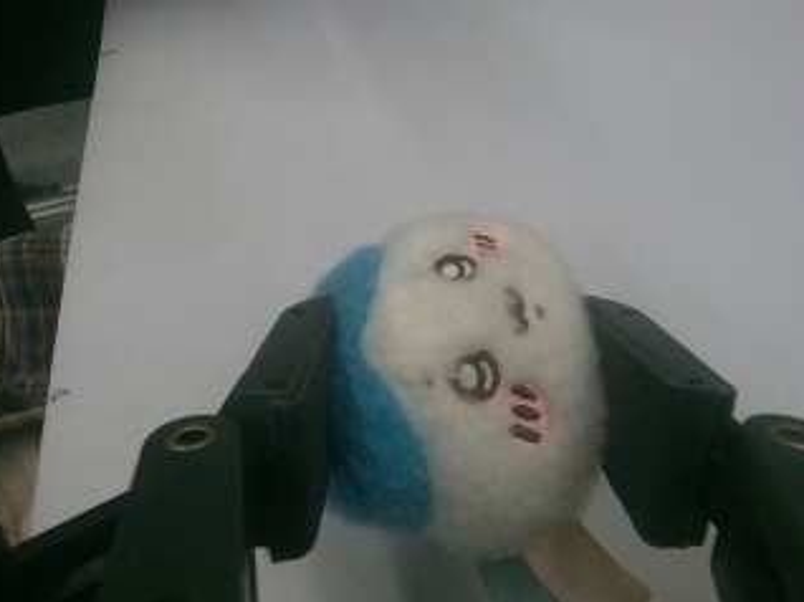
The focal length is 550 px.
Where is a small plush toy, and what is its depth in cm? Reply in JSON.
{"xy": [469, 411], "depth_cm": 7.6}
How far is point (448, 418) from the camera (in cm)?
7.6
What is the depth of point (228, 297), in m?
0.17
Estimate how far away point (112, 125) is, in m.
0.23
